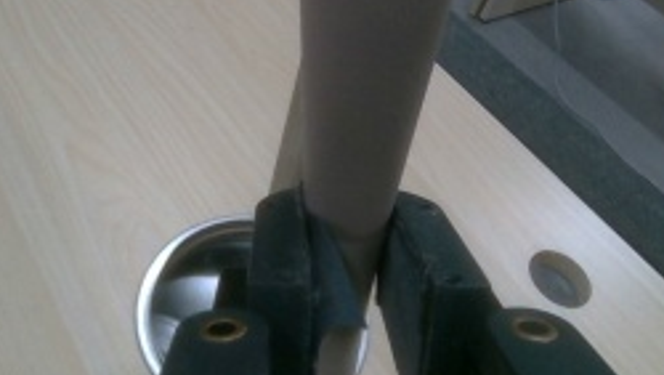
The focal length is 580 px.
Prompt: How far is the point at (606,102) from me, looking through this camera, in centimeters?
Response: about 194.9 cm

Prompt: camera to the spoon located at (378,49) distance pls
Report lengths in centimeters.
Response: about 6.9 cm

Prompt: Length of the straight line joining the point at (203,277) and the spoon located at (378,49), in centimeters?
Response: about 31.6 cm

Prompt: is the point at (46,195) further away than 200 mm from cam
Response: yes

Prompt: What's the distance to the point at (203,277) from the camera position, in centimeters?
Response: about 36.4 cm

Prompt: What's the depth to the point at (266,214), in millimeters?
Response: about 97 mm

